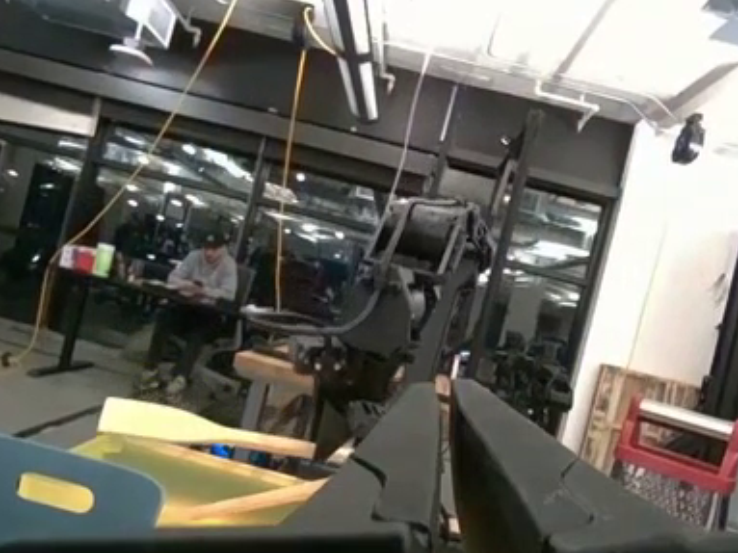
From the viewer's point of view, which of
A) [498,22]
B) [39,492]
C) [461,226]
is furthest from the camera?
[498,22]

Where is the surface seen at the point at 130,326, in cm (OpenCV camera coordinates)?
(-173.3, 36.8, 458.5)

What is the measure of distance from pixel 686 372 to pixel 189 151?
12.782 feet

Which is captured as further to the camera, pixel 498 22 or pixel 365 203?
pixel 365 203

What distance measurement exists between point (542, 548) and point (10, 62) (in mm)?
5754

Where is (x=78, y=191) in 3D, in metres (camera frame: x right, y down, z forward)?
(-2.176, -0.632, 4.773)

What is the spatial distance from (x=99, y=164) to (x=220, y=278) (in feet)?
4.780

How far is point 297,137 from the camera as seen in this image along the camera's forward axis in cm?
470.4

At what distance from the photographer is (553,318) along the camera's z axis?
4.644m

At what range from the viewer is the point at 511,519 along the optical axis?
0.224 ft

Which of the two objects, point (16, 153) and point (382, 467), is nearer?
point (382, 467)

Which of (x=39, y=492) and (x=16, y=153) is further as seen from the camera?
(x=16, y=153)

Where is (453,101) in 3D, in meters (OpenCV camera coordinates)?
(0.630, -1.290, 4.630)

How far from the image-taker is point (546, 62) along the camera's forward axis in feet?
13.394

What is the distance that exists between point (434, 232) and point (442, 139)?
4.168m

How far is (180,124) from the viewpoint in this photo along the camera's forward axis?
15.647 feet

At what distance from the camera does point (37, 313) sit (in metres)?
4.713

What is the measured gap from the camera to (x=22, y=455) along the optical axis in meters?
0.477

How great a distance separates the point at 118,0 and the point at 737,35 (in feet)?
12.057

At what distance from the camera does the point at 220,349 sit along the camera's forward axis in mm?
4200

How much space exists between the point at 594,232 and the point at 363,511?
490.2cm

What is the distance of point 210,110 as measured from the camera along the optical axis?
187.49 inches

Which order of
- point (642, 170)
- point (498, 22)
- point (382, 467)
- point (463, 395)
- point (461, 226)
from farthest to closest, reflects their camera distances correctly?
1. point (642, 170)
2. point (498, 22)
3. point (461, 226)
4. point (463, 395)
5. point (382, 467)
